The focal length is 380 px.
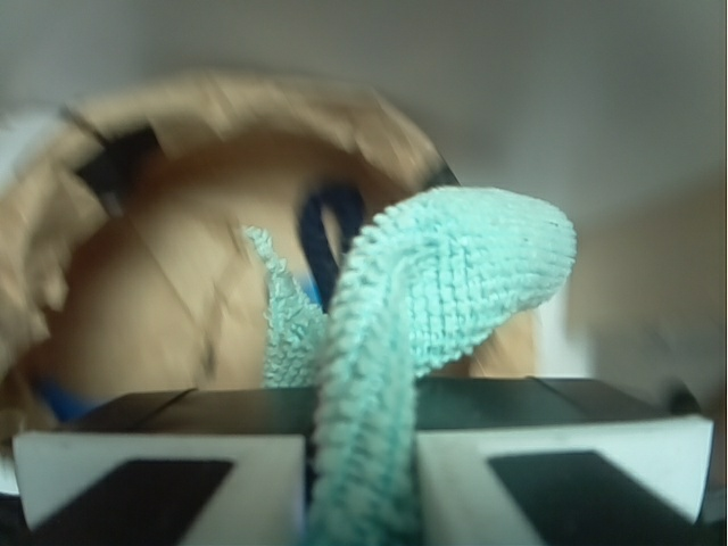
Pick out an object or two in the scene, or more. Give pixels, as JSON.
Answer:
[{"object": "navy rope", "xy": [319, 228]}, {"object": "blue cloth", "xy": [438, 296]}, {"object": "paper bag", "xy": [171, 148]}]

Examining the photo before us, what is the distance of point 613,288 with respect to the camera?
0.32 metres

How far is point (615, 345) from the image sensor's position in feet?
0.99

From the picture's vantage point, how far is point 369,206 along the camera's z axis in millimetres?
268
